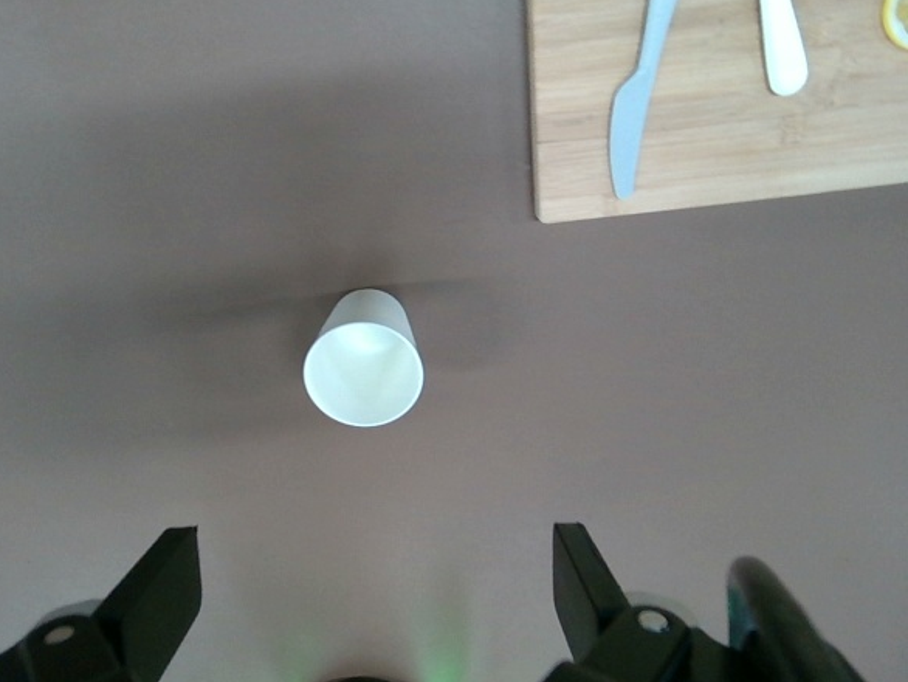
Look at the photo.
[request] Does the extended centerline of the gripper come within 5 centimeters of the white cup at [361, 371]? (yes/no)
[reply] yes
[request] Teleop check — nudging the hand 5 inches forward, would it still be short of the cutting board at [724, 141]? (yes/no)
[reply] yes
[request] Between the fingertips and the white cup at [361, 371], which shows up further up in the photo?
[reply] the white cup at [361, 371]
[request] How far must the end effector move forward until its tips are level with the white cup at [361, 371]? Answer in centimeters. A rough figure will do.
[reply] 27
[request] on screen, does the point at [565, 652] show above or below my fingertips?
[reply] below
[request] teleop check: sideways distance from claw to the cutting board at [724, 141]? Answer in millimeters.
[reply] 219 to the right
